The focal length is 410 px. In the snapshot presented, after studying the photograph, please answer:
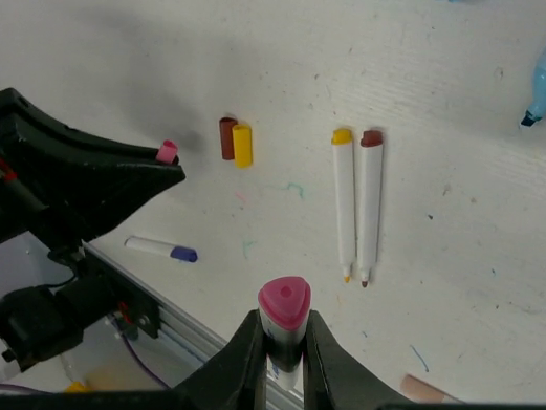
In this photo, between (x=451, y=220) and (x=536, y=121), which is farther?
(x=451, y=220)

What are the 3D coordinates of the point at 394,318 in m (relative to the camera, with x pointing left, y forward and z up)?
(-0.087, 0.288, -0.081)

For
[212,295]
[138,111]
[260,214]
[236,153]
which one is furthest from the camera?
[212,295]

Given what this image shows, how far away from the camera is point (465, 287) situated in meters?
0.243

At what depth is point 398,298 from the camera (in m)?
0.278

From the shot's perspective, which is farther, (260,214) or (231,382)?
(260,214)

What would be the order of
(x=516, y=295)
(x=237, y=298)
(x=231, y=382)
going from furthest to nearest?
(x=237, y=298), (x=516, y=295), (x=231, y=382)

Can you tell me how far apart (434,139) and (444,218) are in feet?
0.153

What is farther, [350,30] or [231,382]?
[350,30]

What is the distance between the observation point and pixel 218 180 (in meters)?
0.349

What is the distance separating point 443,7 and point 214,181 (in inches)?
8.62

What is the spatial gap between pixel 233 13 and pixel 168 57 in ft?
0.259

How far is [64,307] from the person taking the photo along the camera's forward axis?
51.7cm

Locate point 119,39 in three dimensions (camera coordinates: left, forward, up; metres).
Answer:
(0.127, 0.354, 0.137)

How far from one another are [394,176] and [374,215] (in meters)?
0.029

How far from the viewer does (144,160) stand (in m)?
0.304

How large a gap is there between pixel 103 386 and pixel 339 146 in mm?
859

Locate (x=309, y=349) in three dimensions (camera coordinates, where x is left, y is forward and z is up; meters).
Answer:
(-0.010, 0.106, -0.038)

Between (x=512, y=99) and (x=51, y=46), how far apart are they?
1.394ft

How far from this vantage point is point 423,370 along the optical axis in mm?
291

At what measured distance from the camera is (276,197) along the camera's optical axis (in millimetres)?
314

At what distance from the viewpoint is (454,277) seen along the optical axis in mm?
245

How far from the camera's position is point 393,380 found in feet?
1.032
